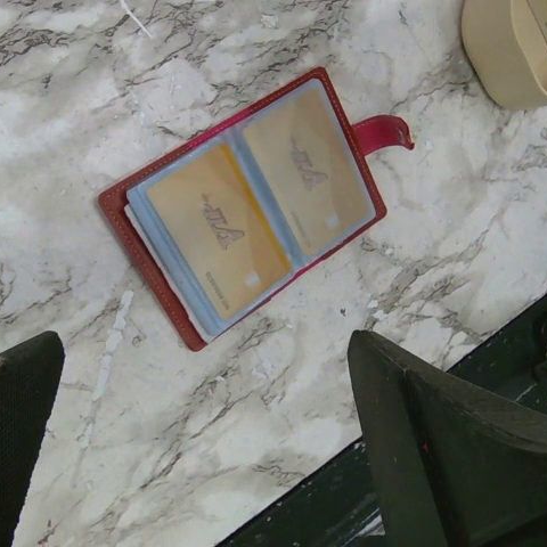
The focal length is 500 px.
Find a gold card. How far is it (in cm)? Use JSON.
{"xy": [202, 198], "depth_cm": 26.7}
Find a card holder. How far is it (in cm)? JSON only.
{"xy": [250, 204], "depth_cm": 28.0}
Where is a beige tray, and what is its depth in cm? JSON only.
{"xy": [528, 79], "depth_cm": 32.1}
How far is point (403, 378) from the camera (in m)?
0.10
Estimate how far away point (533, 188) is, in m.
0.39
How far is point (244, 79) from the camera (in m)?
0.28
